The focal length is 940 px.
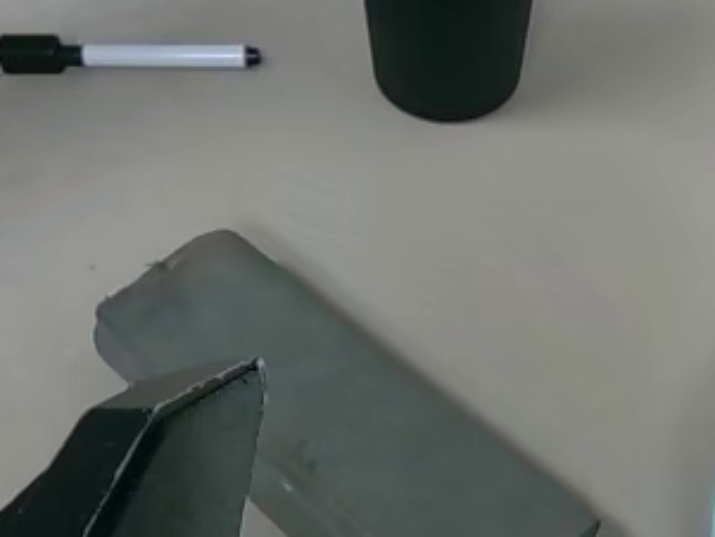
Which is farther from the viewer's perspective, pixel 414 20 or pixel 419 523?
pixel 414 20

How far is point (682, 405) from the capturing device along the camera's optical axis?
276 mm

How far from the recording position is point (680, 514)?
0.834ft

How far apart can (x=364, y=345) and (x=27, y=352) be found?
0.107m

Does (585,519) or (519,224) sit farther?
(519,224)

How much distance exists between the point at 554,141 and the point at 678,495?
0.484 feet

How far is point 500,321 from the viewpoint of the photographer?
30.0cm

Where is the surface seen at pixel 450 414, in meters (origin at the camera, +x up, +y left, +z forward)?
(-0.041, -0.026, 0.258)

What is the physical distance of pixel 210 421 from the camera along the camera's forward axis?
9.1cm

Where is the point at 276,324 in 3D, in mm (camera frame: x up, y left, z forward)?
(-16, 23, 280)

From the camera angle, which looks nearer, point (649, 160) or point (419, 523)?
point (419, 523)

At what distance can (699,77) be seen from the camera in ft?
1.207

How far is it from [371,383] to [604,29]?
0.206m

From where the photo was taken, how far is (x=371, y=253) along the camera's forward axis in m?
0.317

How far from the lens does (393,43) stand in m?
0.340

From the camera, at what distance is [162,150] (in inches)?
13.86

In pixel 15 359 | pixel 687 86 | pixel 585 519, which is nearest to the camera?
pixel 585 519

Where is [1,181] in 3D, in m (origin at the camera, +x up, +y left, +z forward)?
(0.031, 0.125, 0.347)

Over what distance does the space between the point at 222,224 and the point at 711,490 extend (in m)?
0.181

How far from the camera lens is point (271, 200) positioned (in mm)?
334

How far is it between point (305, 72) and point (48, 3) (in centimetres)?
11.6

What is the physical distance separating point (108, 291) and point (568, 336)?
150 mm

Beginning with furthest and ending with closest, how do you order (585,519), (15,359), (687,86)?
(687,86) > (15,359) > (585,519)
